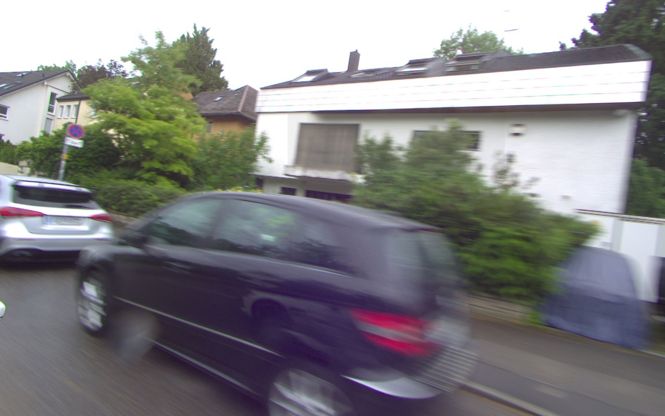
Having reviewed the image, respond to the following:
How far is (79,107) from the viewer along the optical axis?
29.9m

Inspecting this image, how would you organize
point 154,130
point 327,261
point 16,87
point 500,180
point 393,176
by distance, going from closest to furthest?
point 327,261, point 393,176, point 500,180, point 154,130, point 16,87

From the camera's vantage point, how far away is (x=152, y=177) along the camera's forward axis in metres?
14.4

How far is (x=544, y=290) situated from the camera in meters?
5.86

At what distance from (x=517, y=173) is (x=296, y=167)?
311 inches

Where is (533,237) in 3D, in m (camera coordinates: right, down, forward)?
(3.20, 0.46, 5.60)

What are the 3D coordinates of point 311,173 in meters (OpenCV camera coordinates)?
(-0.80, -1.27, 13.83)

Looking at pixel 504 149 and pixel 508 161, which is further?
pixel 504 149

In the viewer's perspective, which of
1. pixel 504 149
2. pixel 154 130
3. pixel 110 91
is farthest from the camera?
pixel 110 91

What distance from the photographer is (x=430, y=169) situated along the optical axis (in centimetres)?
770

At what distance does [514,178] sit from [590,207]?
2118 millimetres

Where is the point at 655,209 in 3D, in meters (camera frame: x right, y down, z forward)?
(14.55, 0.06, 15.78)

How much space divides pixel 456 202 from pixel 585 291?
2430mm

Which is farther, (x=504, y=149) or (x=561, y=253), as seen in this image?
(x=504, y=149)

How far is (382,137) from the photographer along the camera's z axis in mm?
8616

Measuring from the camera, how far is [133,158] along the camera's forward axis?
14.5 meters

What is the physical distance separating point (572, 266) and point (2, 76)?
61.9m

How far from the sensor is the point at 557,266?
6.19 metres

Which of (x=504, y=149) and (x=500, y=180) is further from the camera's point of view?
(x=504, y=149)

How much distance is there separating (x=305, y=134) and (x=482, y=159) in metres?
7.12

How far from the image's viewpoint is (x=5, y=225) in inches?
210

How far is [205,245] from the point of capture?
9.31 ft

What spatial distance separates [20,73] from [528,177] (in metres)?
57.6
